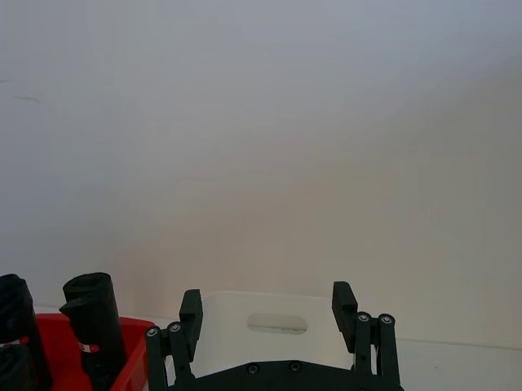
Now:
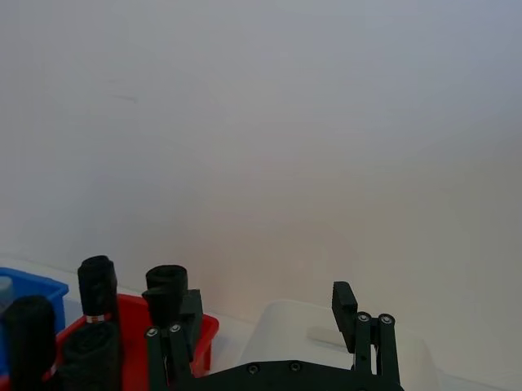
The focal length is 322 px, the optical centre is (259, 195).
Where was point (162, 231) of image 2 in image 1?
[86, 240]
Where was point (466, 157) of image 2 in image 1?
[374, 133]
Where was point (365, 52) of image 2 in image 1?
[272, 38]
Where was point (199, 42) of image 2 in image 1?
[101, 33]
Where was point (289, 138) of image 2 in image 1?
[208, 128]
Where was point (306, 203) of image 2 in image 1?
[233, 192]
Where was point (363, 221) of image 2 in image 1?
[289, 204]
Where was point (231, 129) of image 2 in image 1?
[147, 123]
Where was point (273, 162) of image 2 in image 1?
[195, 154]
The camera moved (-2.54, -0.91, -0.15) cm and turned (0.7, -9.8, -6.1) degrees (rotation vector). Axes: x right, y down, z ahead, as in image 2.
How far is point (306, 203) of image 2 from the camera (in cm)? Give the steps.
Same point in image 1: (233, 192)
Lens distortion: small
Corrected for the turn = (233, 192) rotated by (-0.7, 9.8, 6.1) degrees = (288, 196)
Parallax in x = 288 - 306 = -18 px
Pixels from centre = 288 - 259 = 29 px
Depth = (focal length · move right - pixels from centre · move ahead) / parallax = (322 · (-2.54) - 29 · (-0.15)) / (-18) = (-817.88 - (-4.35)) / (-18) = -813.53 / (-18) = 45.2 cm
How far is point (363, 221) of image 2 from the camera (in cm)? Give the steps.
Same point in image 1: (289, 204)
Lens distortion: small
Corrected for the turn = (289, 204) rotated by (-0.7, 9.8, 6.1) degrees = (345, 215)
Parallax in x = 345 - 363 = -18 px
Pixels from centre = 345 - 259 = 86 px
Depth = (focal length · move right - pixels from centre · move ahead) / parallax = (322 · (-2.54) - 86 · (-0.15)) / (-18) = (-817.88 - (-12.9)) / (-18) = -804.98 / (-18) = 44.7 cm
